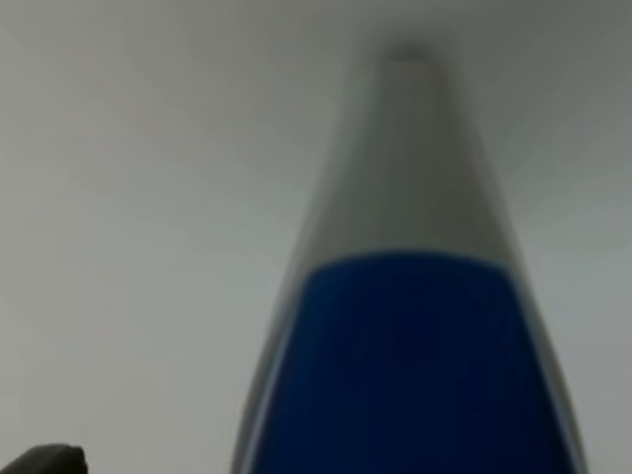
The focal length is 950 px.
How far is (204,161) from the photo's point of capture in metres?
0.253

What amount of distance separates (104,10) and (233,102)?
1.53 inches

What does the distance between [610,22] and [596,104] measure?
2.0 cm

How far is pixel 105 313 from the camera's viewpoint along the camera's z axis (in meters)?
0.267

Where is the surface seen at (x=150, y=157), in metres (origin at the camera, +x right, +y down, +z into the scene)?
(-0.043, -0.021, 0.253)

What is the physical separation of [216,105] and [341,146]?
3.4cm

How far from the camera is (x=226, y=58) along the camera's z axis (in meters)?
0.245

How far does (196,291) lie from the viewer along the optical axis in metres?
0.263

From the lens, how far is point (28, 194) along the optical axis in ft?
0.851

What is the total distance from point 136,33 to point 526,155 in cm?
10.4

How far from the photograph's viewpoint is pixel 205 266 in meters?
0.261

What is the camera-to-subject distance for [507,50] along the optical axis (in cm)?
23.7

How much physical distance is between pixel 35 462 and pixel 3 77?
0.522ft

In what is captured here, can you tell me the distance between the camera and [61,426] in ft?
0.911

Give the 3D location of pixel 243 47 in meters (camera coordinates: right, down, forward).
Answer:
(-0.018, -0.048, 0.243)

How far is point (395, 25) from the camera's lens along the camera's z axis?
0.238m

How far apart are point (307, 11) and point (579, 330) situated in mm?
112

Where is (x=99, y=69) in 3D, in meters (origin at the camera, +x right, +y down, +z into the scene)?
(-0.055, -0.043, 0.248)
